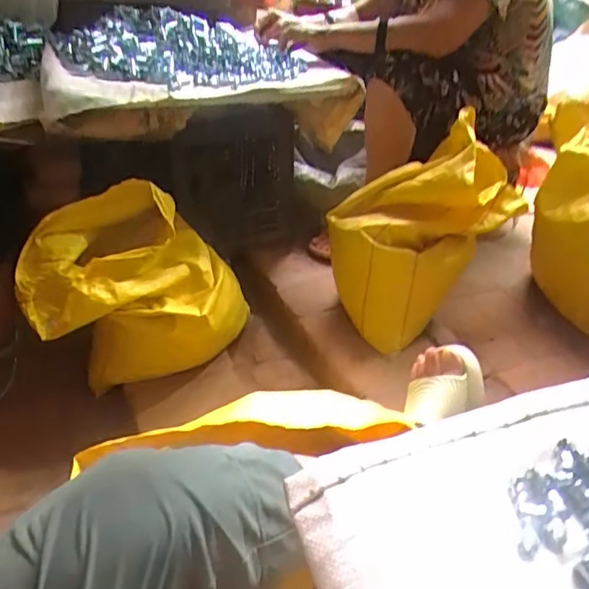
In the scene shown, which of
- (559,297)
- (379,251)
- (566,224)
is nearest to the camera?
(379,251)

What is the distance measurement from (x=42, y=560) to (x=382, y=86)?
1166 mm

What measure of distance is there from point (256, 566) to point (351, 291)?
28.45 inches

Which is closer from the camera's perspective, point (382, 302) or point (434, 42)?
point (382, 302)

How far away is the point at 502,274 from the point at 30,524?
1.25 meters

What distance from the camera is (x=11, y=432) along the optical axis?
1.03 m

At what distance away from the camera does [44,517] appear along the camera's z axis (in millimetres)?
345

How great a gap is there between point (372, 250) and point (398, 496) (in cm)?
78.2

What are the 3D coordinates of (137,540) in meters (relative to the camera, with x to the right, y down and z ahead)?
(-0.099, 0.155, 0.332)

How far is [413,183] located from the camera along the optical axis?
105.3 centimetres

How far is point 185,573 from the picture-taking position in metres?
0.37

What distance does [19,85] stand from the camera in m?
1.09

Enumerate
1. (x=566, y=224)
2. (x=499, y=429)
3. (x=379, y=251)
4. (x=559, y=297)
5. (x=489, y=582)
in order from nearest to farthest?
(x=489, y=582)
(x=499, y=429)
(x=379, y=251)
(x=566, y=224)
(x=559, y=297)

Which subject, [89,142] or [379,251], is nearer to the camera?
[89,142]

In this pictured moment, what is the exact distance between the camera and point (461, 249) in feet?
3.47

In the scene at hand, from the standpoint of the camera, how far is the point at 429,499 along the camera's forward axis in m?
0.28

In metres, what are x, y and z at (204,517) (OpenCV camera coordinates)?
(-0.063, 0.157, 0.372)

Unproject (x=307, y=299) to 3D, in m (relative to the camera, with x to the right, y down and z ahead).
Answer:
(0.030, 0.013, 1.250)

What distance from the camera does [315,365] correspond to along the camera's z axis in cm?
109.8

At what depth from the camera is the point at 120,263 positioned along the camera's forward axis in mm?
902

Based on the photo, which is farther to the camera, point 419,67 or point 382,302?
point 419,67

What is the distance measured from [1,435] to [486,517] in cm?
101.2

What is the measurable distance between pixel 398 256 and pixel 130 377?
561 millimetres
